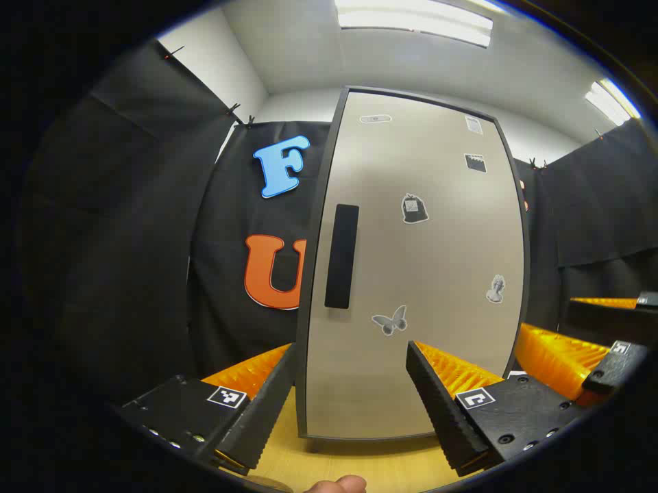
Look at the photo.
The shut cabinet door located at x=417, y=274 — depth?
roughly 28.9 cm
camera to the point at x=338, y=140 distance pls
roughly 34.5 cm
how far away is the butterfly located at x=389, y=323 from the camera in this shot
roughly 27.8 cm
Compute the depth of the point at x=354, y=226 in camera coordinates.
roughly 30.6 cm
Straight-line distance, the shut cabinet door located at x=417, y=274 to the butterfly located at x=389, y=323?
roughly 8.9 cm
